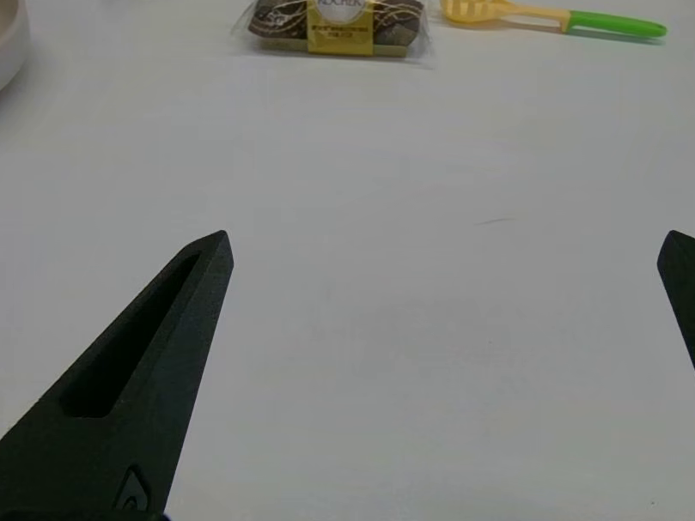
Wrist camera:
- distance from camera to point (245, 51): 0.435 m.
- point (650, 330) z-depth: 0.249 m.
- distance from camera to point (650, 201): 0.316 m.
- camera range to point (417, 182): 0.325 m.
